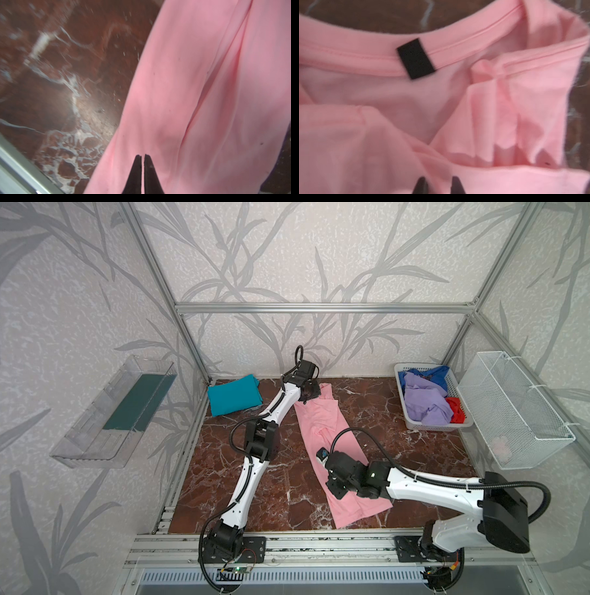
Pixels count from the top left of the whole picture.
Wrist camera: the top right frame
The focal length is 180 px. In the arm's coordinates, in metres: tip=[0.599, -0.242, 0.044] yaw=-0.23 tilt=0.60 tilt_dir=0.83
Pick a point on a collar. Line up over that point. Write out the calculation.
Collar: at (353, 46)
Going straight down, the gripper lands at: (435, 186)
Error right in the image ≈ -0.042 m
Error up in the image ≈ 0.071 m
Image right, in the arm's axes = (cos(yaw), sin(yaw)) = (cos(-0.23), sin(-0.23)) = (0.974, -0.228)
Image up, in the arm's axes = (-sin(yaw), cos(yaw)) = (0.228, 0.974)
Move = error right × image right + error up × image up = -0.042 × (0.974, -0.228) + 0.071 × (0.228, 0.974) = (-0.025, 0.079) m
New position = tip + move = (0.599, -0.242) + (-0.025, 0.079) = (0.574, -0.163) m
Distance to move = √((-0.025)² + 0.079²) = 0.083 m
Already lined up (within 0.02 m)? 0.083 ≥ 0.02, so no
